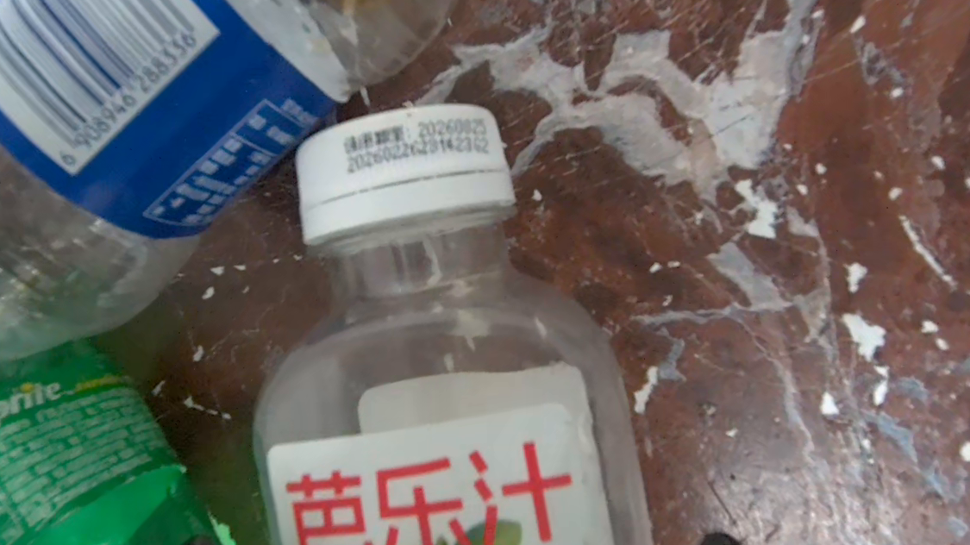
(1) which way does the green bottle at pixel (37, 497) need to move to get to the white cap at pixel (410, 163)? left or right?
Solution: right
(2) Hey, quick question: would the white cap at pixel (410, 163) be too wide for the gripper if the fingers open to 3 cm?
Solution: no
(3) In image coordinates, must the white cap at pixel (410, 163) move up or down to reach the green bottle at pixel (37, 497)?
Solution: down
